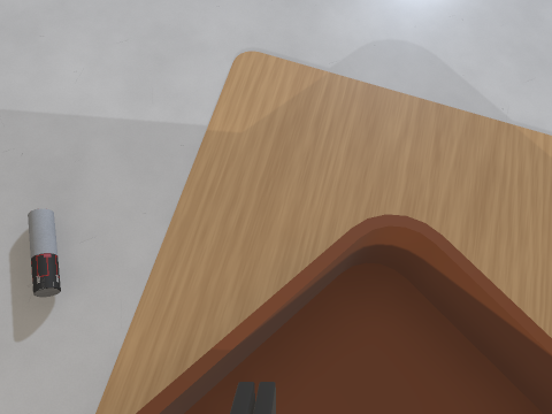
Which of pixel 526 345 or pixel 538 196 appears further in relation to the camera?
pixel 538 196

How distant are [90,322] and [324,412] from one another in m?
0.141

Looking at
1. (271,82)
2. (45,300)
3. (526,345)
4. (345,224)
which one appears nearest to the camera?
(526,345)

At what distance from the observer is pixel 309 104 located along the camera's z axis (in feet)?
1.405

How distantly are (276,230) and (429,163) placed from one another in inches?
4.72

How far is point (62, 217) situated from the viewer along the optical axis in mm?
374

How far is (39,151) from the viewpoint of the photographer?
39.3 cm

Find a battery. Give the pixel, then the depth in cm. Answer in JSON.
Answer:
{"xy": [44, 253], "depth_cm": 34.8}

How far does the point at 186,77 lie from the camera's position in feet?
1.412

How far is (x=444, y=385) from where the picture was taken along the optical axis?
345 mm

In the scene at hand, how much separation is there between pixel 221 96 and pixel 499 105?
0.207 meters

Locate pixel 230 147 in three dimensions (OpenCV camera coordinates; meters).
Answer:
(-0.030, -0.040, 0.406)

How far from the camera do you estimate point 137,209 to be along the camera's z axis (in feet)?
1.251

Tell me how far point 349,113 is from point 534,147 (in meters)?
0.137

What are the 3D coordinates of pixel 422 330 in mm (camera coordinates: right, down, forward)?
(88, 74, 358)

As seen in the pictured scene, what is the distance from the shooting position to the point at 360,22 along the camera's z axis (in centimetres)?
47.1

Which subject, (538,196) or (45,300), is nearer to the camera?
(45,300)

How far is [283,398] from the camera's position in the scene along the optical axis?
334 mm
